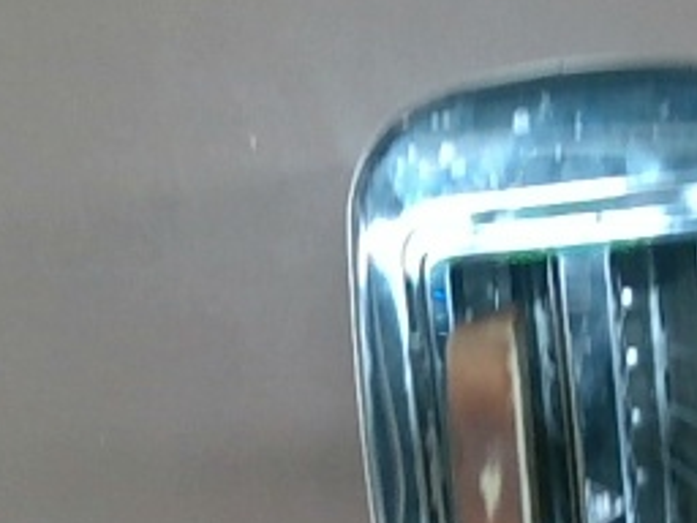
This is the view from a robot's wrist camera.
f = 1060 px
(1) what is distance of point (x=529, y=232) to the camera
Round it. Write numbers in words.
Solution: thirty-four centimetres
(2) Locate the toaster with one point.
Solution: (x=594, y=143)
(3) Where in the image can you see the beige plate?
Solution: no beige plate visible
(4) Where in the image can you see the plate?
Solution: not in this picture
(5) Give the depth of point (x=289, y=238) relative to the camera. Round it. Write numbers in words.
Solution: fifty-three centimetres
